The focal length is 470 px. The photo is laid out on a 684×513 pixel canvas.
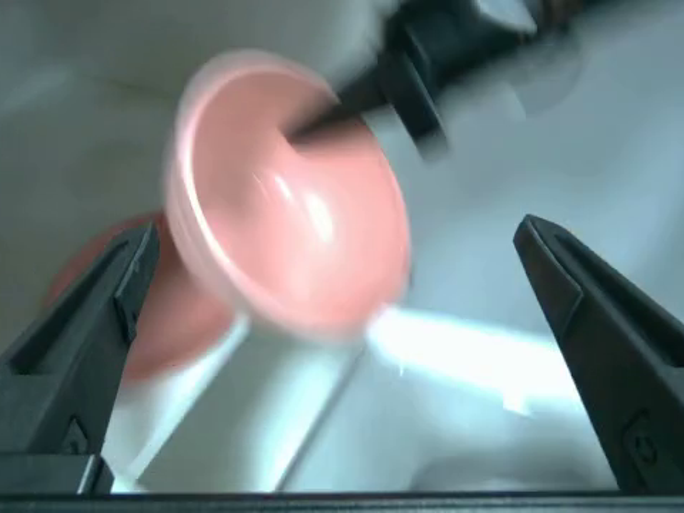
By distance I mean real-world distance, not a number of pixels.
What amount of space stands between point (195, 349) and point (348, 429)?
0.422 meters

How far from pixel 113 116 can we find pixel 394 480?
612 mm

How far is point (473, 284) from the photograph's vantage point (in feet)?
1.884

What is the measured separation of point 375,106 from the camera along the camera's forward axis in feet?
0.879

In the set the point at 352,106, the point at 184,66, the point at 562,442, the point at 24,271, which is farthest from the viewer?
the point at 562,442

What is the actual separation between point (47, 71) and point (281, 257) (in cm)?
56.7

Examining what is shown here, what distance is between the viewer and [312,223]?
0.975 feet

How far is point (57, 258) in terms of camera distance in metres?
0.425

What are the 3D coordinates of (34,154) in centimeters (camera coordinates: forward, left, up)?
(52.9, 36.1, 12.0)

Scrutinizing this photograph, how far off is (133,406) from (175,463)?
0.282 m

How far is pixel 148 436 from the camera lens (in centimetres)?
31.4

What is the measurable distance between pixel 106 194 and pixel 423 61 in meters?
0.372

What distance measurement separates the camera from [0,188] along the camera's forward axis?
492 mm

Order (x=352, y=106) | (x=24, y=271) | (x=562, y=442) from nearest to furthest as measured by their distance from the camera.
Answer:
(x=352, y=106)
(x=24, y=271)
(x=562, y=442)

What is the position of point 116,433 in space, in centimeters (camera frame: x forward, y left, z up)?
(31.3, 15.6, -12.3)

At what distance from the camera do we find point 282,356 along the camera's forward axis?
0.651 meters

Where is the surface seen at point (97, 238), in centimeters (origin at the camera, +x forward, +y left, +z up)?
(42.8, 23.0, 1.7)

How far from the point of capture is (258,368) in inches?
25.17

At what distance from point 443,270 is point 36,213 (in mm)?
459

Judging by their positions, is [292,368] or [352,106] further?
[292,368]

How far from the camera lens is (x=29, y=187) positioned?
492 millimetres

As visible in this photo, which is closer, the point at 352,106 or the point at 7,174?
the point at 352,106

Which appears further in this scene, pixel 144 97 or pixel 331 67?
pixel 144 97
